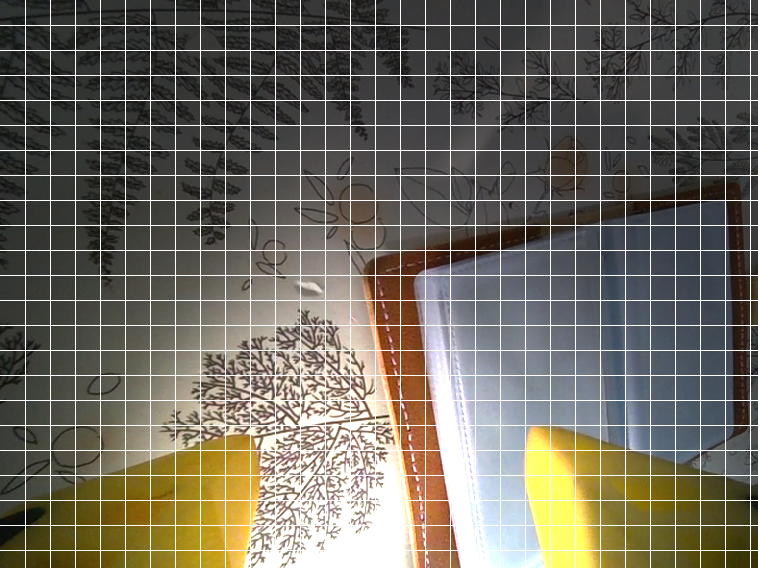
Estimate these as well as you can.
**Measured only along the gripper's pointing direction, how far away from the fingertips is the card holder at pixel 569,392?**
1.5 inches

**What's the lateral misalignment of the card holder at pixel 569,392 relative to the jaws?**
right by 2.1 inches

